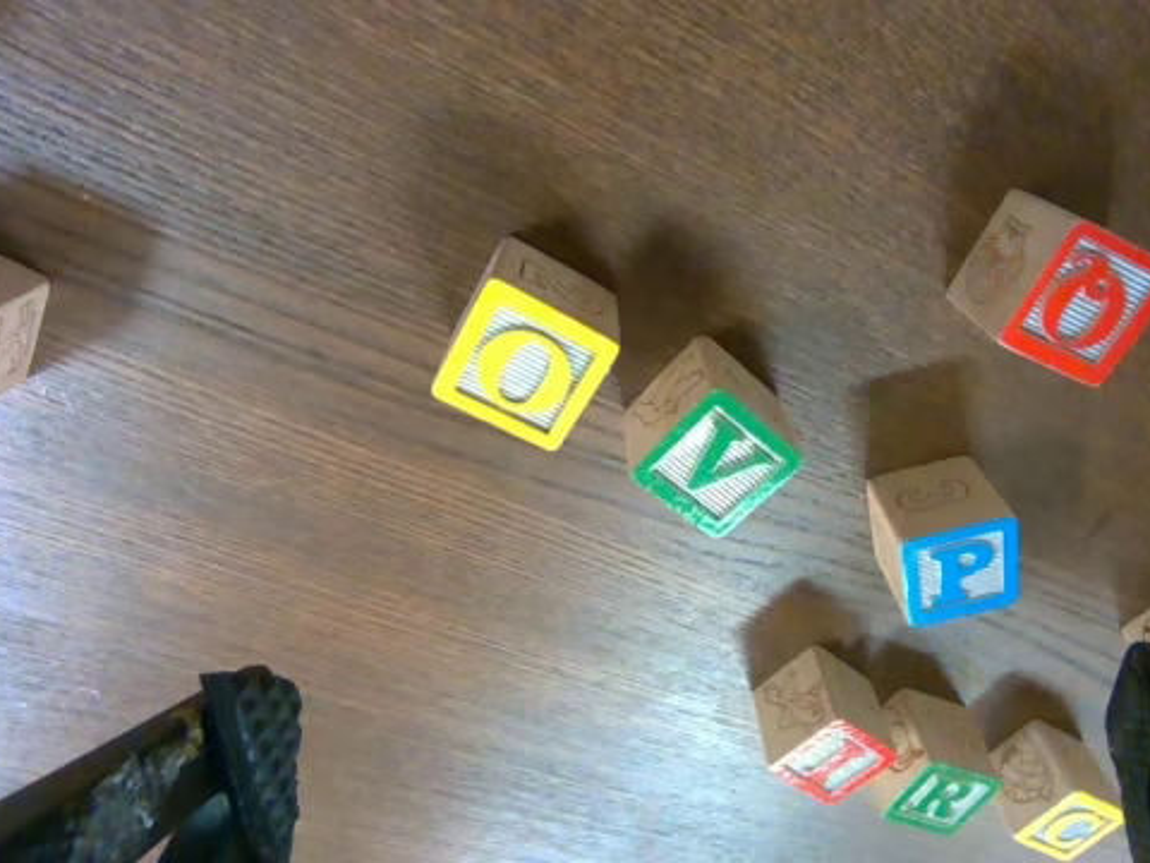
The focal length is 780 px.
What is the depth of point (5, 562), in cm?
21.1
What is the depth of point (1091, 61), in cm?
17.0
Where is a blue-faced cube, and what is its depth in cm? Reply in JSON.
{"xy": [942, 516], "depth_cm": 20.0}
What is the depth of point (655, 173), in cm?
17.5
